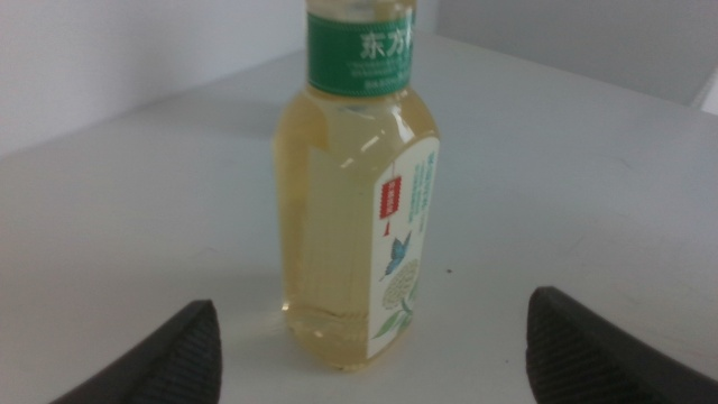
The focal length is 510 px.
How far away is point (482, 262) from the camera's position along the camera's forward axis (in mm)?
337

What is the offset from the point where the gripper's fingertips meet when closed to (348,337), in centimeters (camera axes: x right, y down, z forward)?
(-1.2, 3.8, 13.4)

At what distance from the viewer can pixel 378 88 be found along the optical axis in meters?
0.179

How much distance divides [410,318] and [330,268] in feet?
0.263

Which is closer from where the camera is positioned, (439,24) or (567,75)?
(567,75)

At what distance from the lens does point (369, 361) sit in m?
0.269

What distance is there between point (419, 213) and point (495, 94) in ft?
1.191

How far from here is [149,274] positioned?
31.6cm

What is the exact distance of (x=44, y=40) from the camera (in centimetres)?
40.6

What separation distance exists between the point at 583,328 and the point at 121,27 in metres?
0.468

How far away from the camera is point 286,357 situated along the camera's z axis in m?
0.271

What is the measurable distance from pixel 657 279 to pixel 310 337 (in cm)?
22.7

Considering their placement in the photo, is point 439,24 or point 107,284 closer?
point 107,284

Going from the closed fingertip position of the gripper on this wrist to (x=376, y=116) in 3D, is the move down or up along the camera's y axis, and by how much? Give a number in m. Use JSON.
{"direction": "up", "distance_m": 0.061}

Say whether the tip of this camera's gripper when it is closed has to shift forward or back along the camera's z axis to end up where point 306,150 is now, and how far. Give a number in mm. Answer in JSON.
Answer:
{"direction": "forward", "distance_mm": 77}

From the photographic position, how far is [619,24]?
625 millimetres

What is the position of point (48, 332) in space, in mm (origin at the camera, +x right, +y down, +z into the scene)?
(-172, 70, 277)

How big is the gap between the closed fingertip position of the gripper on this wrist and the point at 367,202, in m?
0.081

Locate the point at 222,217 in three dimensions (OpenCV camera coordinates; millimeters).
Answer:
(-102, 9, 364)

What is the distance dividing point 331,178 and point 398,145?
2.9 cm

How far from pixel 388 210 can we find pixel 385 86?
0.164 ft

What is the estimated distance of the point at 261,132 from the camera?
0.460 m

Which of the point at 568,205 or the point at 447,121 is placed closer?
the point at 568,205

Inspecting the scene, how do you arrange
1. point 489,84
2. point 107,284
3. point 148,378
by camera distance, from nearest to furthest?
point 148,378 → point 107,284 → point 489,84

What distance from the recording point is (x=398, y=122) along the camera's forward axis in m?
0.191

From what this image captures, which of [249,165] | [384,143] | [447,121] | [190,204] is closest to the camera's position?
[384,143]

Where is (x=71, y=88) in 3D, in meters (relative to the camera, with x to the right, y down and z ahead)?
(-0.253, -0.100, 0.439)
